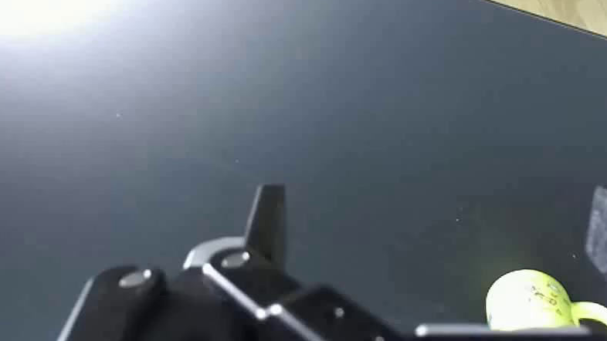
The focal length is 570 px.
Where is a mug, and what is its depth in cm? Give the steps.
Location: (530, 304)
Edge pixels: (486, 297), (605, 307)
Size in pixels = sqrt((605 - 486)^2 + (307 - 297)^2) = 119 px
Actual size: about 11.4 cm
Distance from the camera = focal length * actual size / size in pixels = 570 * 11.4 / 119 = 54.6 cm
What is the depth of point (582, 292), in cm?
58.2
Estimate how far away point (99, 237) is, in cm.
66.6
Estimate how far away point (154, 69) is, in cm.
58.8
